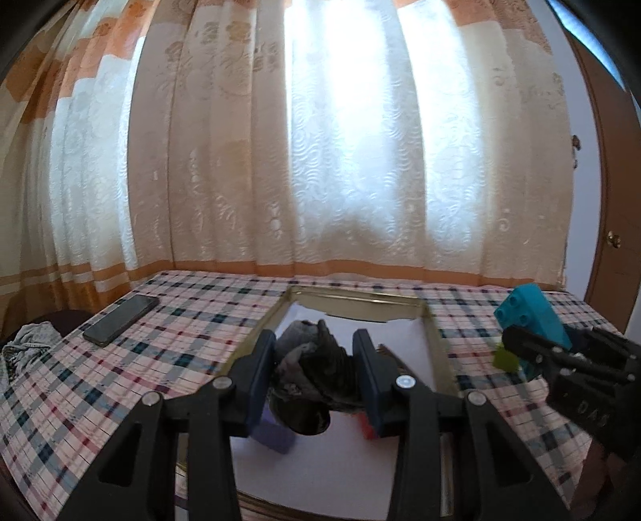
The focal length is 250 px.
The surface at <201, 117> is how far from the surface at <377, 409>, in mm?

About 575 mm apart.

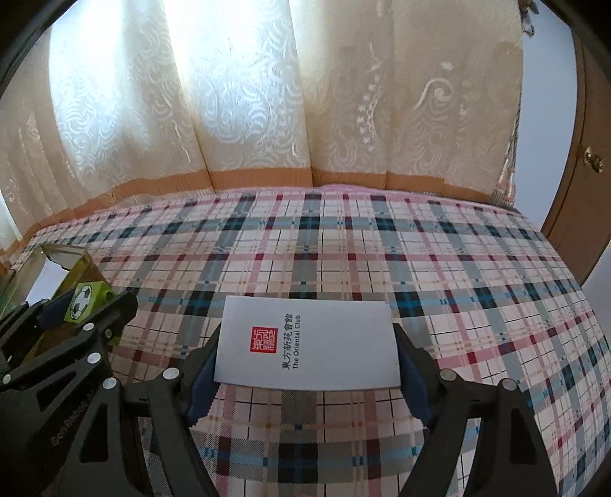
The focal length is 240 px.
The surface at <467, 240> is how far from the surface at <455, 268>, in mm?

About 64 mm apart.

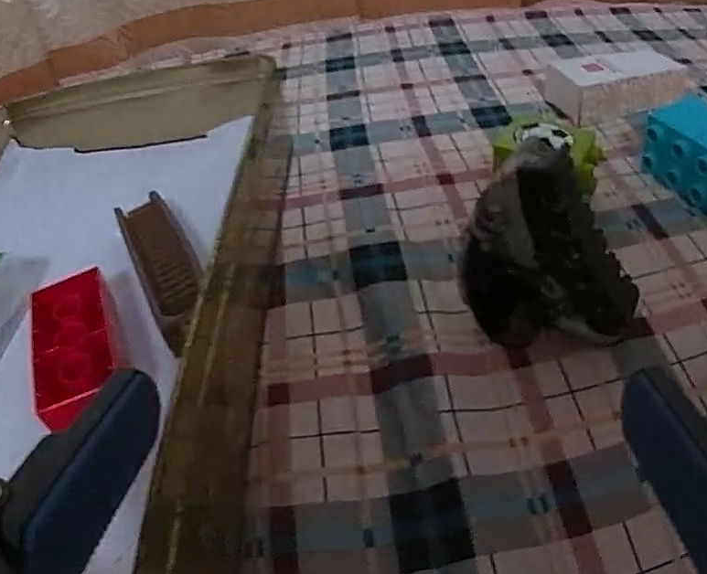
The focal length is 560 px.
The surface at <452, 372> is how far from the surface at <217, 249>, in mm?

About 86 mm apart.

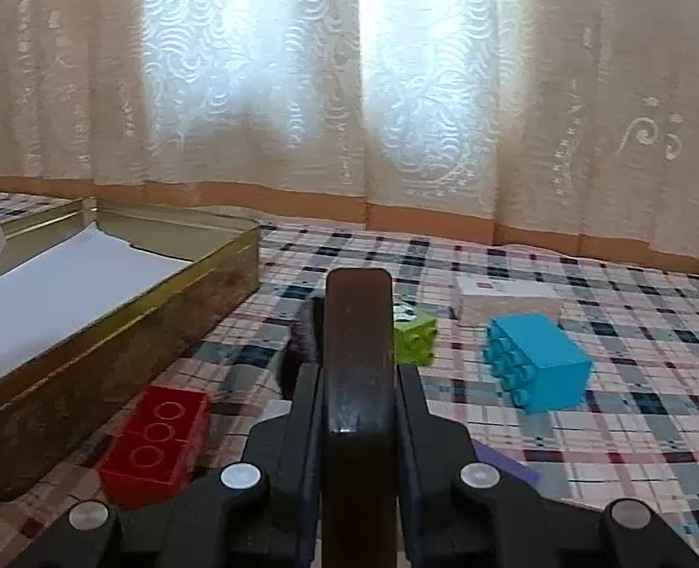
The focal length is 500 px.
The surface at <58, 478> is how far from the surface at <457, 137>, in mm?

About 481 mm apart.

